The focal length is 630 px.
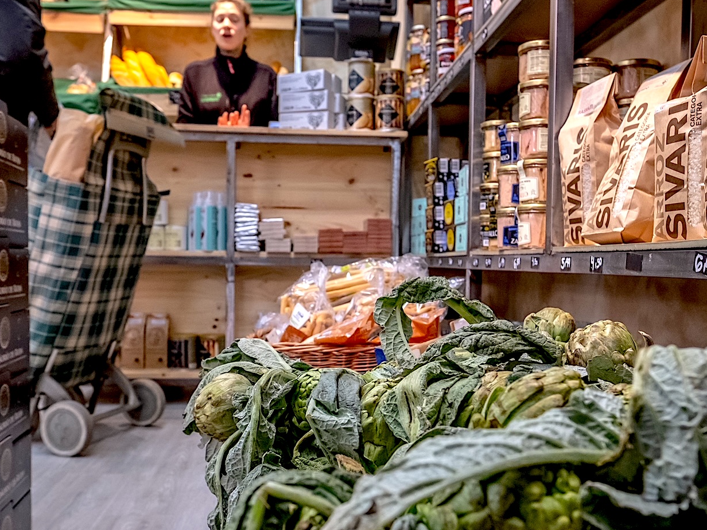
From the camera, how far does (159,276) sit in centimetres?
385

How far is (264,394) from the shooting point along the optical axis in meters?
0.71

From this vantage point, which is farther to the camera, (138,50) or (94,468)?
(138,50)

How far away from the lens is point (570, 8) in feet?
4.72

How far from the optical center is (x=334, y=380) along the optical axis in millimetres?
677

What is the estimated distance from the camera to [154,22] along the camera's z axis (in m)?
4.42

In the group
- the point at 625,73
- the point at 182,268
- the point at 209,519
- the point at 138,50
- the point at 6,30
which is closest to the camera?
the point at 209,519

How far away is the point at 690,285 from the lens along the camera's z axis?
1.46 meters

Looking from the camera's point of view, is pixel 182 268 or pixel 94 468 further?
pixel 182 268

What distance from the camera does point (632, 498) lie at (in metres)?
0.34

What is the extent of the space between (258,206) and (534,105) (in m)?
2.36

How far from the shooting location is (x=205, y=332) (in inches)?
153

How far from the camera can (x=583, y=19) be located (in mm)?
1899

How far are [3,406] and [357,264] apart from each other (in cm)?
120

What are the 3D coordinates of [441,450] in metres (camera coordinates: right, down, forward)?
(0.05, 0.11, 0.38)

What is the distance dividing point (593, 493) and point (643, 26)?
1740 millimetres

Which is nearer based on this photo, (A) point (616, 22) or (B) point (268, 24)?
(A) point (616, 22)

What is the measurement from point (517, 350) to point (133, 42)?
497 centimetres

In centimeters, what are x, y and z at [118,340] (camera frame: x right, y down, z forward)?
(-112, 36, 300)

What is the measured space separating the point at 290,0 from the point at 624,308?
3505 millimetres

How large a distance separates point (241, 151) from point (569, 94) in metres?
2.62

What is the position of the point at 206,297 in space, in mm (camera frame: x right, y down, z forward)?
(-903, 201, 3883)

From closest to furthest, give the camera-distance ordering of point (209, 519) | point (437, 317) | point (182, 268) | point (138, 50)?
point (209, 519)
point (437, 317)
point (182, 268)
point (138, 50)
